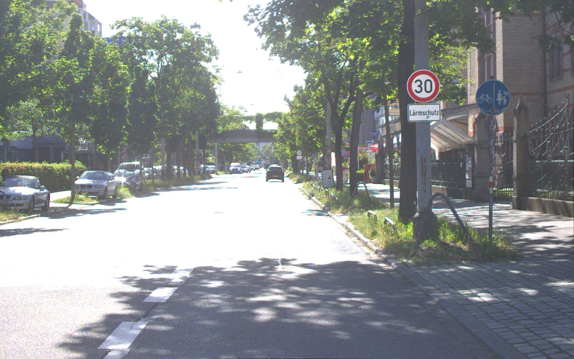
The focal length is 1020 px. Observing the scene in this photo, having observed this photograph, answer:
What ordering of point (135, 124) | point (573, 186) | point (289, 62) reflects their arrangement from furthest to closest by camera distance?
1. point (135, 124)
2. point (289, 62)
3. point (573, 186)

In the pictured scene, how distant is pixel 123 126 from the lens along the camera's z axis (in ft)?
185

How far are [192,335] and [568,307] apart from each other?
3798mm

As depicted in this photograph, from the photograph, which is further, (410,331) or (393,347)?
(410,331)

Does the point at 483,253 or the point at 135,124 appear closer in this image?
the point at 483,253

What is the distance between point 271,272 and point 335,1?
715cm

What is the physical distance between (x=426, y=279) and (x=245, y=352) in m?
5.53

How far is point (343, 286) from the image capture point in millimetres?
13124

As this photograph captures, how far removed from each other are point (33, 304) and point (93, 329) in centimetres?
220

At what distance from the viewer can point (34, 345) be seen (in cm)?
889

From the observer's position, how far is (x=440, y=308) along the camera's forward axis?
1117cm

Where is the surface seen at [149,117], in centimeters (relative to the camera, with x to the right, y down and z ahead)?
(-917, -390, 6927)

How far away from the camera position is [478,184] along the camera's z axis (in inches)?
1410

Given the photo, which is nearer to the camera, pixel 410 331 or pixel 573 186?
pixel 410 331

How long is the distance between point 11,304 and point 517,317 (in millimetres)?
5641

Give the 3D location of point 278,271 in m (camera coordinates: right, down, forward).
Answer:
(-0.09, 1.40, 15.15)

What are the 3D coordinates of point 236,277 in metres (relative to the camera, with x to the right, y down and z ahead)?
(-0.68, 1.41, 14.25)

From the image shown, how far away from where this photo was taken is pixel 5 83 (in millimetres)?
33211

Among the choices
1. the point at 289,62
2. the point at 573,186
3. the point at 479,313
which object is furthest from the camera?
the point at 289,62

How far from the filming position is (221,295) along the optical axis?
12288 millimetres

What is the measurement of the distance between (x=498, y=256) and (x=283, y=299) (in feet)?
17.3

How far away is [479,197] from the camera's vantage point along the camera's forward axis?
35.6 meters

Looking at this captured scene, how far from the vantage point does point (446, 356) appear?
8.32 m
